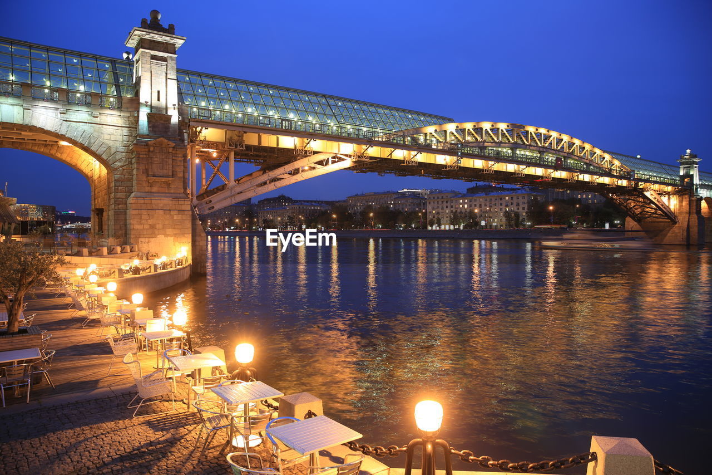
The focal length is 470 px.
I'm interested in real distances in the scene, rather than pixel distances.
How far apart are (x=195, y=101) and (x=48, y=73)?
8.40 meters

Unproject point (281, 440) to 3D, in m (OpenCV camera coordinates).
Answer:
(-0.63, 1.70, 3.93)

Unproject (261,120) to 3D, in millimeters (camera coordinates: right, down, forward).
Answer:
(-6460, -8041, 32000)

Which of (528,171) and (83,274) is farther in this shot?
(528,171)

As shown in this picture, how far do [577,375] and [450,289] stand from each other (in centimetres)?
1339

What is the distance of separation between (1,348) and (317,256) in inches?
1624

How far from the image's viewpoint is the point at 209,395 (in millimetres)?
6211

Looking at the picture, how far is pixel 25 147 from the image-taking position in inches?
1144

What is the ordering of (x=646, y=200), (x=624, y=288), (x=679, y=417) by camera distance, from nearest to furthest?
(x=679, y=417), (x=624, y=288), (x=646, y=200)

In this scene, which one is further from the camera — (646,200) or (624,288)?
(646,200)

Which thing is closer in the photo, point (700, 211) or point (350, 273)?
point (350, 273)

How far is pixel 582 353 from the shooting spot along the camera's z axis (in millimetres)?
11055

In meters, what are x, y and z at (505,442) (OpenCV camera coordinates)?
(2.05, 2.81, 6.40)

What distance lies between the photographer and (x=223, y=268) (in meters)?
35.4

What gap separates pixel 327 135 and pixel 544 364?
83.0 ft

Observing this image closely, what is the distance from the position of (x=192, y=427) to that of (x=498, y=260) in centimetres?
3919

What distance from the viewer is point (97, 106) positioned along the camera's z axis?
23359mm

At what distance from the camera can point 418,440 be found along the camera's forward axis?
391 centimetres

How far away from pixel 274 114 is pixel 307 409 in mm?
31187

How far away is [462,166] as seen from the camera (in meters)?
43.4

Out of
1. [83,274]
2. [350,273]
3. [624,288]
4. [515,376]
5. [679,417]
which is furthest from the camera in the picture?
[350,273]

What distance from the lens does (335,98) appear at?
127 ft

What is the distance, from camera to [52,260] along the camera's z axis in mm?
8625
